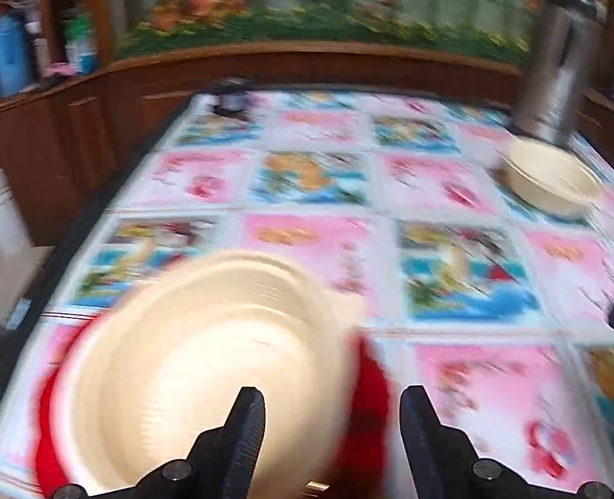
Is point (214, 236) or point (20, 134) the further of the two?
point (20, 134)

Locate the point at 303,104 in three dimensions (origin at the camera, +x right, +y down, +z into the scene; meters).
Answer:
(-0.008, -0.253, 0.641)

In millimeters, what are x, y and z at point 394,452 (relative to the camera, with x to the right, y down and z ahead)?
(51, 119, 200)

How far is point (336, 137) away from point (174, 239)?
0.284m

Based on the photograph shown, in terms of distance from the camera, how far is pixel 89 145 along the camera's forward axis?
134.8 cm

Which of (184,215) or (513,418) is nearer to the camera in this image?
(513,418)

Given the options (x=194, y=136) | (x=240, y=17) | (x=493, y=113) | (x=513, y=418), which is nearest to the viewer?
(x=513, y=418)

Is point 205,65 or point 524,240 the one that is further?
point 205,65

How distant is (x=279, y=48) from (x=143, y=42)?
0.531 meters

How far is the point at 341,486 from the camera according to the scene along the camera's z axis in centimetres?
18.4

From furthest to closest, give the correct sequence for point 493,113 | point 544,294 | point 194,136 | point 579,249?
point 493,113, point 194,136, point 579,249, point 544,294

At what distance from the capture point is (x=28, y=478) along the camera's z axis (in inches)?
6.70

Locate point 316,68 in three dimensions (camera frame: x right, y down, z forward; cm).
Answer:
(2.4, -63.9, 125.1)

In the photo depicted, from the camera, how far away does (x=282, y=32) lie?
123.4 cm

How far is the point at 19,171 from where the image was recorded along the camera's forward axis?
4.316ft

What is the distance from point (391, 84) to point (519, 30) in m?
0.605

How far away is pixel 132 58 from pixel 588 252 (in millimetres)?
1521

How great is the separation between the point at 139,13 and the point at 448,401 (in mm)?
1575

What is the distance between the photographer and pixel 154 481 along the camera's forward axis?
6.7 cm

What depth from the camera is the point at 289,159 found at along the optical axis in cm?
47.8

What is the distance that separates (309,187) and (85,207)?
27.2 cm

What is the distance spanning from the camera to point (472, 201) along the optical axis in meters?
0.411

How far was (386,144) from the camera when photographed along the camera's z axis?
0.518 metres
